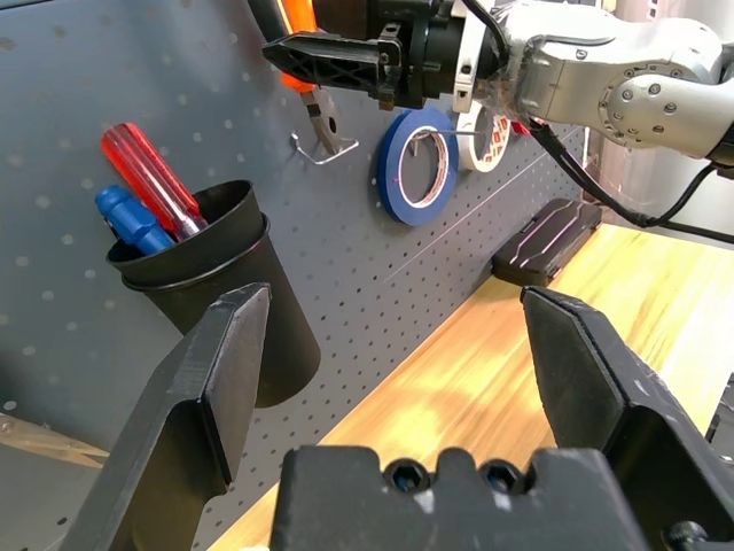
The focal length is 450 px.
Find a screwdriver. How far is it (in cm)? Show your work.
Position in the image: (129, 148)
Edge pixels: (136, 194), (170, 168)
Span in pixels = sqrt((170 - 136)^2 + (194 - 168)^2) = 43 px
True span: about 2.4 cm
Distance from the camera = focal length * true span / span in pixels = 450 * 2.4 / 43 = 25.1 cm
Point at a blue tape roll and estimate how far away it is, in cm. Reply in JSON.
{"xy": [414, 212], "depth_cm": 46.4}
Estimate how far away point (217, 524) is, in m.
0.41
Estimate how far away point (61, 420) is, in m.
0.29
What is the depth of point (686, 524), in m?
0.06
